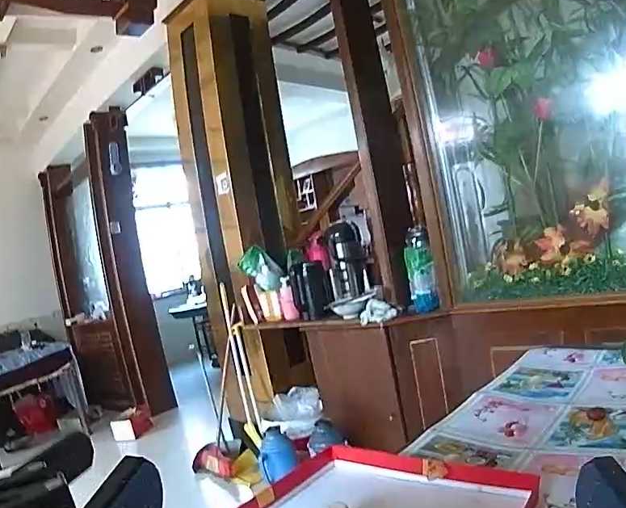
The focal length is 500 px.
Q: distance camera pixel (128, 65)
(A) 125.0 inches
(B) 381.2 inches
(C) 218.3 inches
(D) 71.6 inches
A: A
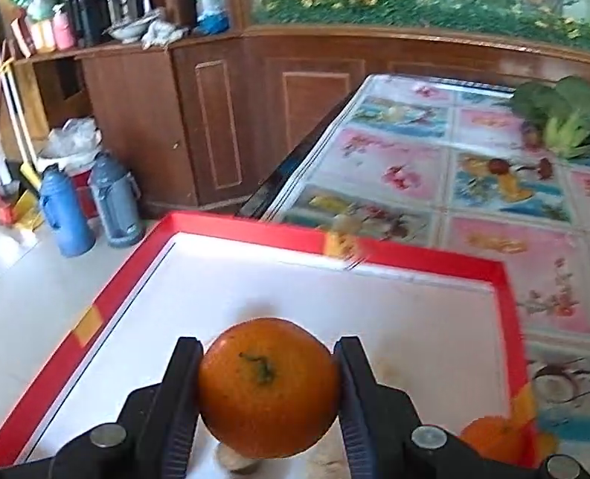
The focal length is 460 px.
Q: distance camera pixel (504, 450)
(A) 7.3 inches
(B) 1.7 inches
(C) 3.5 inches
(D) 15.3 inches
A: A
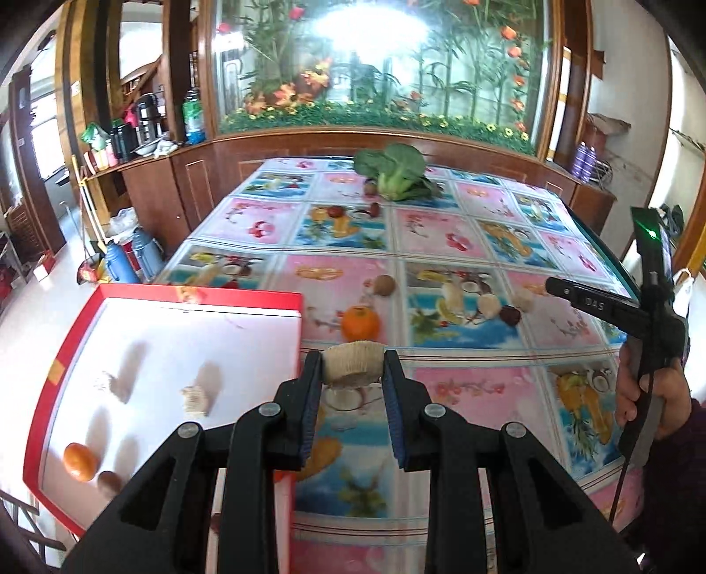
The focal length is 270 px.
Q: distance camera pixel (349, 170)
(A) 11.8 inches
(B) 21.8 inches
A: B
